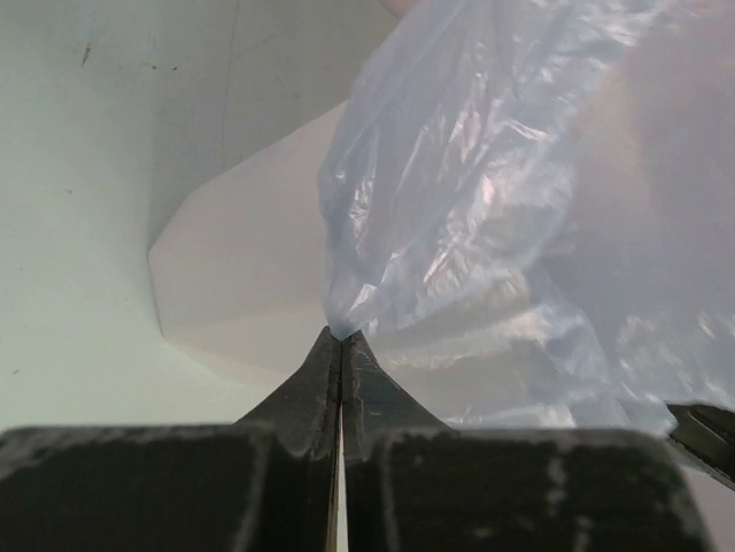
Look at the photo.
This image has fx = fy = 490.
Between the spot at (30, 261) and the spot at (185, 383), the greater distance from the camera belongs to the spot at (185, 383).
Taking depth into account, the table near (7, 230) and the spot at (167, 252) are nine centimetres apart.
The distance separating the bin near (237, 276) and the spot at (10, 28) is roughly twenty-two centimetres.
